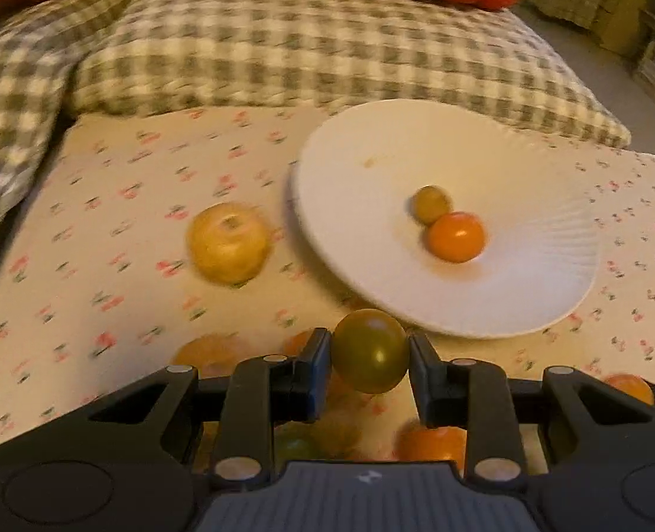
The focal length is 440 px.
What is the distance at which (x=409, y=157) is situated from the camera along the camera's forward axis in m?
0.328

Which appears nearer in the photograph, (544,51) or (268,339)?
(268,339)

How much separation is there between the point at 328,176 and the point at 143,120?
185 millimetres

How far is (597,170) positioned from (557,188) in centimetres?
15.4

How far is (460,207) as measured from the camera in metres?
0.322

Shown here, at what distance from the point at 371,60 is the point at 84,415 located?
37.6cm

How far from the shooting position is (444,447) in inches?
7.65

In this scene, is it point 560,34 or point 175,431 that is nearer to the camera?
point 175,431

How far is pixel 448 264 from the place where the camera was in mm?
285

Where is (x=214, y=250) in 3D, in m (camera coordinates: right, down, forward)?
(-0.065, -0.008, 0.246)

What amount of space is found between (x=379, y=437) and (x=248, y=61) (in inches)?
12.21

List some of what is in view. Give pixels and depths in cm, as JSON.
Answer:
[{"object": "plate", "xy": [529, 302], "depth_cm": 24.3}, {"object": "green tomato", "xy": [371, 359], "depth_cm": 13.8}]

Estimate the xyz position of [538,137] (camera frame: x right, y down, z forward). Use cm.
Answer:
(21.9, -13.3, 40.7)

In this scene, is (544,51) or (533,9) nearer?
(544,51)

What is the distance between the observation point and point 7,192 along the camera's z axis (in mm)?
241

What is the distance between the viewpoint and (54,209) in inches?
11.03

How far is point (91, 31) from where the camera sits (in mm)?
381

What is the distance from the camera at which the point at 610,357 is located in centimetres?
26.2
